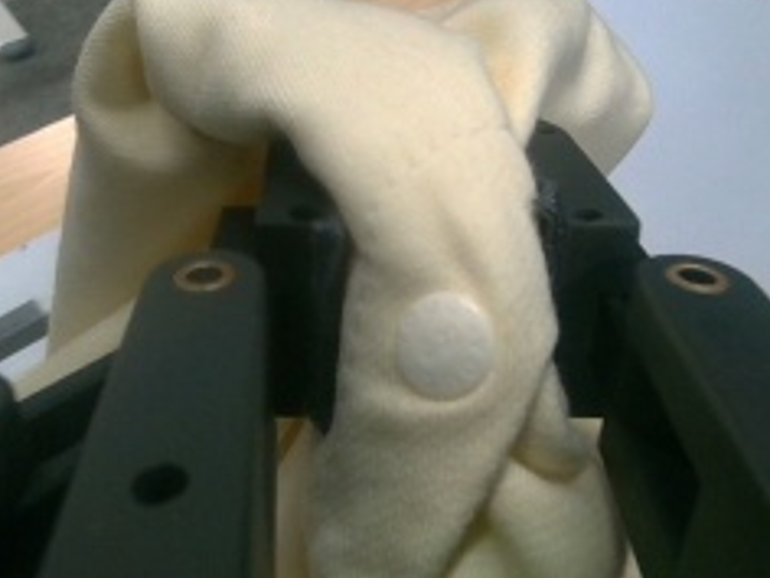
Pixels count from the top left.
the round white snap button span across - 1.1 centimetres
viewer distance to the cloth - 8.3 centimetres
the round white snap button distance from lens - 7.9 centimetres
